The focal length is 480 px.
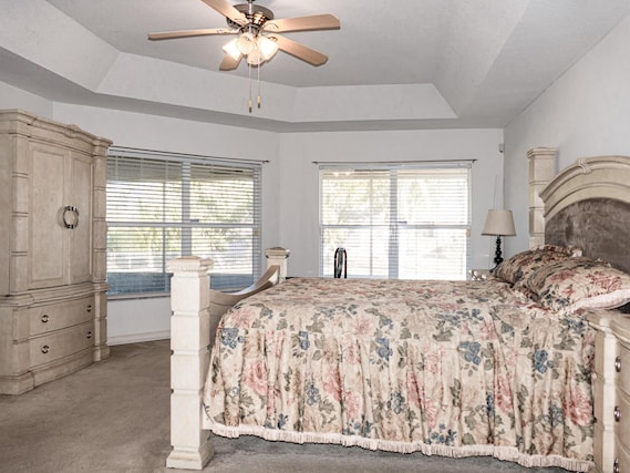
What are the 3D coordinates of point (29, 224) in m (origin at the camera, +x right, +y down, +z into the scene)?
(-2.04, -0.09, 3.40)

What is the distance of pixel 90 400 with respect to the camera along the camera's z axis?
3.17 metres

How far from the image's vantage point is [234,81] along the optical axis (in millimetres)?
4783

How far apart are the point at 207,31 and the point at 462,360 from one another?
2.25 meters

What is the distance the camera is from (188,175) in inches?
206

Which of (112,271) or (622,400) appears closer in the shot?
(622,400)

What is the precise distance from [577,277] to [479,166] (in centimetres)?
337

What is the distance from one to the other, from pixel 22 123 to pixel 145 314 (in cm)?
232

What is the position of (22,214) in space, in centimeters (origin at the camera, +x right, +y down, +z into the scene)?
(-205, -16, 333)

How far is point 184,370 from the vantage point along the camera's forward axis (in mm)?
2173

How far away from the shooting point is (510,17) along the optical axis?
2742 mm

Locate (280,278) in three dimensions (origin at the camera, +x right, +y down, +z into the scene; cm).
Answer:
(-26, 32, 359)

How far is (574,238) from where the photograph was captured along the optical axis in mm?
3025

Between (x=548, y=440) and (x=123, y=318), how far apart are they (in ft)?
13.3

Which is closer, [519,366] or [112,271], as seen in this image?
[519,366]

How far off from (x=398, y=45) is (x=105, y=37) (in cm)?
239

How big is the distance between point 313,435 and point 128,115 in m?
3.91

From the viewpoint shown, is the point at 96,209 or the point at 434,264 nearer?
the point at 96,209

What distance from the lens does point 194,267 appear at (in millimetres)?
2113

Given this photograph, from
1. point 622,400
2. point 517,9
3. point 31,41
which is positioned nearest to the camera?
point 622,400

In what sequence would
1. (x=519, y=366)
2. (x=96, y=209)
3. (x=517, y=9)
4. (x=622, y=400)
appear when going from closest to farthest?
(x=622, y=400)
(x=519, y=366)
(x=517, y=9)
(x=96, y=209)

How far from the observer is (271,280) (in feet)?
11.0

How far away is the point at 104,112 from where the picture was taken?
15.6 feet
